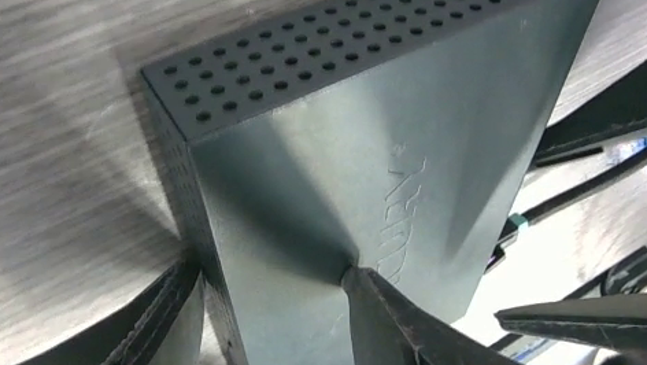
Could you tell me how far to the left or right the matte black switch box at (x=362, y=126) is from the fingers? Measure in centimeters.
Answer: Right: 1.8 centimeters
